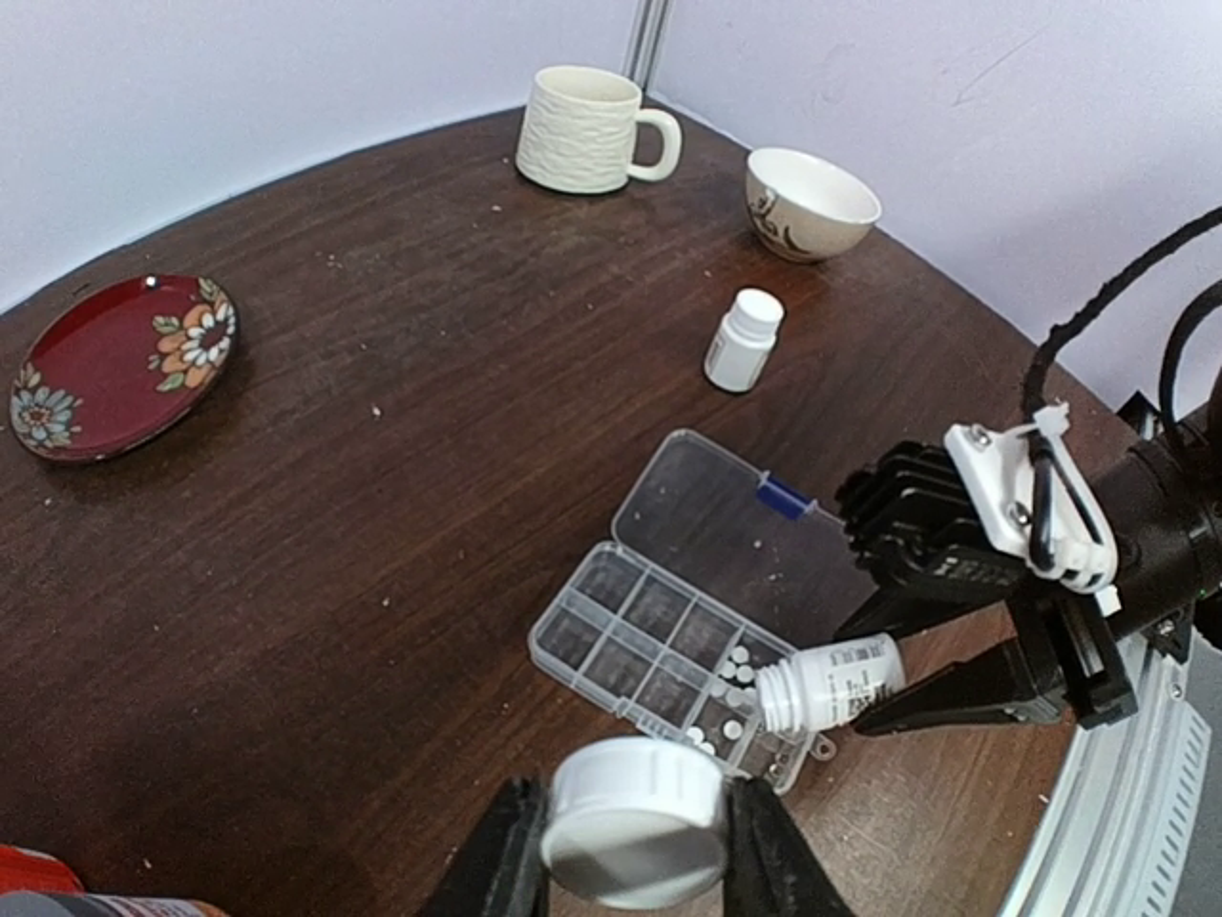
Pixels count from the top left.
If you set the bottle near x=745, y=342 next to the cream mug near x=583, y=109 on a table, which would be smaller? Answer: bottle
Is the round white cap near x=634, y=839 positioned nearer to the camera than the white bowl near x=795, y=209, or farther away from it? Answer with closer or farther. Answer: closer
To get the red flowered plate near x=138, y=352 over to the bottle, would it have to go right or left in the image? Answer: right
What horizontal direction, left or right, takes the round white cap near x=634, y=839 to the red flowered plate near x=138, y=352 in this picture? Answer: left
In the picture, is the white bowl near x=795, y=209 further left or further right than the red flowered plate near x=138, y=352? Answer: right
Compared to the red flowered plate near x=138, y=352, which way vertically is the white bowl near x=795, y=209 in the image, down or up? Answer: up
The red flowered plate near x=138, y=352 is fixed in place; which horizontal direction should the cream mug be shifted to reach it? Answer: left
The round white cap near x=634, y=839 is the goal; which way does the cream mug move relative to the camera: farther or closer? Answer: closer
